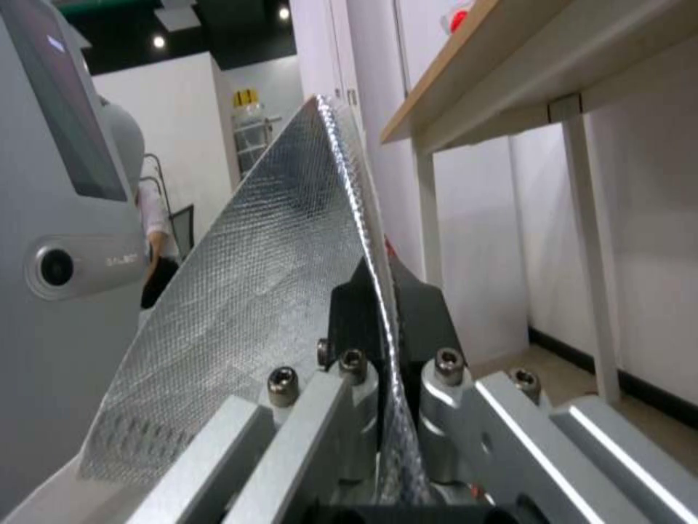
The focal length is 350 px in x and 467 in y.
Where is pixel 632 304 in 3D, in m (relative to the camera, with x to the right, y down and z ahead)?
(0.798, 0.084, 0.999)

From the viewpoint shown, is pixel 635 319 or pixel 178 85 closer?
pixel 635 319

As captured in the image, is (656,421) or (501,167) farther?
(501,167)

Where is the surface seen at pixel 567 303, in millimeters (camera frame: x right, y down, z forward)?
(780, 104, 1272)

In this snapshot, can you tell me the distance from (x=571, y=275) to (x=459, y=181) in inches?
18.60

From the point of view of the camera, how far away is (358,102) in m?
1.187

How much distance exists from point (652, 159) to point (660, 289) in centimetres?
25.4

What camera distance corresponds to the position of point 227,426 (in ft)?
0.245

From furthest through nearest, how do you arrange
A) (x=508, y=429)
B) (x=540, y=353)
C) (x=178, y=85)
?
(x=178, y=85)
(x=540, y=353)
(x=508, y=429)

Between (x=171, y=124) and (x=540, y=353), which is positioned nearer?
(x=540, y=353)

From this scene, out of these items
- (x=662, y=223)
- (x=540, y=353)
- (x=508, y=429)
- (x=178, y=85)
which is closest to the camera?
(x=508, y=429)

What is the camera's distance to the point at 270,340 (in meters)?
0.174

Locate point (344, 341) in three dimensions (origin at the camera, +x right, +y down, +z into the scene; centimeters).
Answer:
(-0.2, 1.7, 10.3)

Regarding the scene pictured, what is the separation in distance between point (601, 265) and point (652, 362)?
23.2 centimetres

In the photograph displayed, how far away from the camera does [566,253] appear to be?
123.7cm

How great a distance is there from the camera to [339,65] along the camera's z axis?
116.7 cm

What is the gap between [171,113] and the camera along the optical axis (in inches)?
117.30

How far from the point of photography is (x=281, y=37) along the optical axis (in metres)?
4.782

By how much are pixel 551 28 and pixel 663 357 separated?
34.87 inches

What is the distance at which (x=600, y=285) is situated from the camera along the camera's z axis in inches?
40.03

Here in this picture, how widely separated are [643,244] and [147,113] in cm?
336.2

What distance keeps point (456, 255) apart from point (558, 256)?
362 millimetres

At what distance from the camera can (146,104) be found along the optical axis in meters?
2.949
